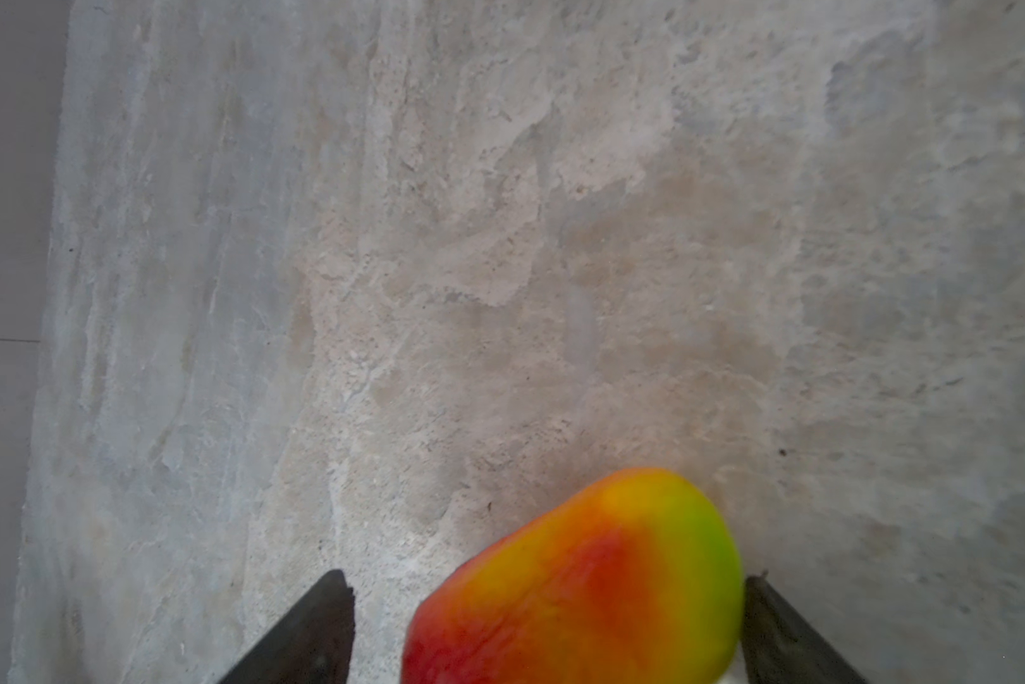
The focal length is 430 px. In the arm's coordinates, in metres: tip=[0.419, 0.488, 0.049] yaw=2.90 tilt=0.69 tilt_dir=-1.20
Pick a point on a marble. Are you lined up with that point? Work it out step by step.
Marble: pixel (491, 225)
Going straight down, the gripper lands at: (560, 594)
Error right in the picture ≈ -0.031 m
Error up in the picture ≈ 0.088 m
Picture right, in the arm's axes = (cos(yaw), sin(yaw)) = (cos(2.90), sin(2.90)) = (-0.971, 0.239)
Picture up, in the arm's axes = (-sin(yaw), cos(yaw)) = (-0.239, -0.971)
Move = error right × picture right + error up × picture up = -0.031 × (-0.971, 0.239) + 0.088 × (-0.239, -0.971) = (0.009, -0.093) m
New position = tip + move = (0.419, 0.488) + (0.009, -0.093) = (0.428, 0.395) m
Distance to move = √(0.009² + (-0.093)²) = 0.093 m
Lined up (within 0.02 m)? 0.093 ≥ 0.02, so no
